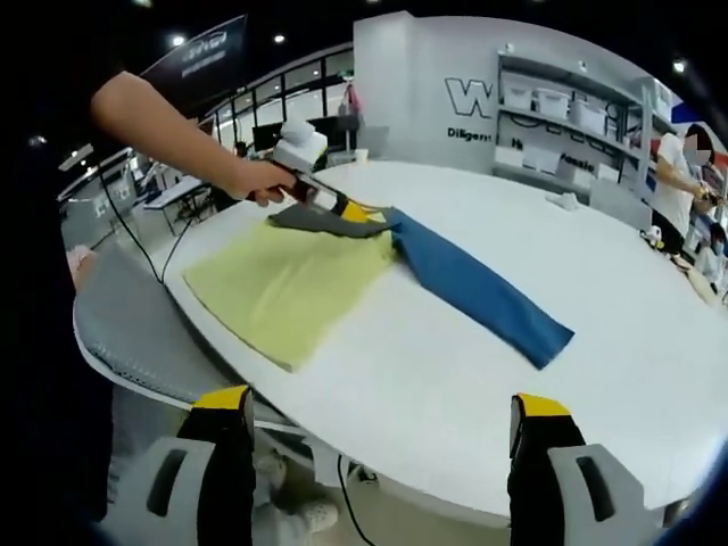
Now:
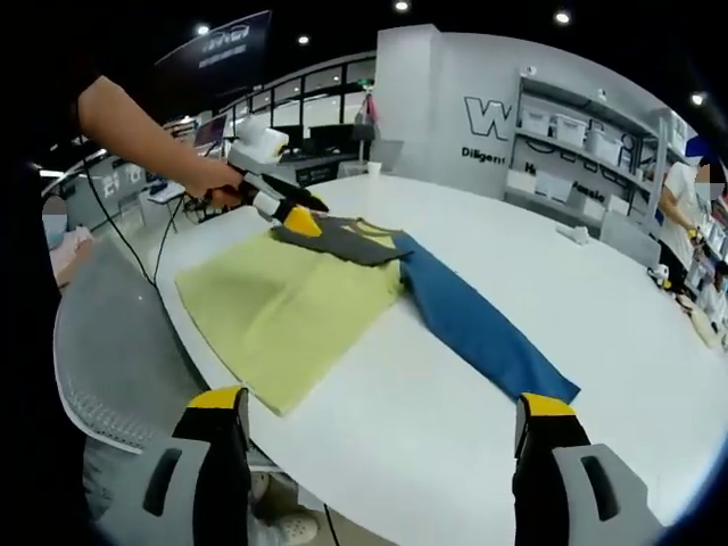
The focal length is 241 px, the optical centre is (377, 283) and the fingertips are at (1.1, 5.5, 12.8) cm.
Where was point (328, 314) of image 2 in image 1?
[328, 282]
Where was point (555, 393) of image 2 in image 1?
[549, 336]
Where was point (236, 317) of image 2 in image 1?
[244, 296]
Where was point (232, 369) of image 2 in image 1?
[243, 337]
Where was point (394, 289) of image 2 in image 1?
[387, 255]
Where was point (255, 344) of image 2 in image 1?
[263, 315]
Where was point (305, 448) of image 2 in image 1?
[315, 399]
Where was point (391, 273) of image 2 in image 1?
[384, 242]
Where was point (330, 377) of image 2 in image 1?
[334, 335]
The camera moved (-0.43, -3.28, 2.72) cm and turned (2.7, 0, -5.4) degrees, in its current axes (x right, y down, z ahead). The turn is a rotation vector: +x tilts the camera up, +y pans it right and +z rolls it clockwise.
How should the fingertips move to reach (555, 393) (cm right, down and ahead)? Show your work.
Match in image 1: (549, 336)
Lens distortion: too large to triangulate
Depth by eye ≈ 20.3 cm
Right of the camera ≈ 20.8 cm
Down from the camera ≈ 12.8 cm
From the fingertips = (right, down, depth) - fingertips = (20.8, 12.8, 20.3) - (1.1, 5.5, 12.8) = (19.7, 7.3, 7.5) cm
Between the fingers? no
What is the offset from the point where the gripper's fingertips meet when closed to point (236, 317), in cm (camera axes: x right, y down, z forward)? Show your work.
Match in image 1: (244, 296)
Lens distortion: too large to triangulate
Depth by eye ≈ 28.8 cm
Right of the camera ≈ -19.5 cm
Down from the camera ≈ 4.7 cm
From the fingertips = (right, down, depth) - fingertips = (-19.5, 4.7, 28.8) - (1.1, 5.5, 12.8) = (-20.6, -0.8, 16.0) cm
Between the fingers? no
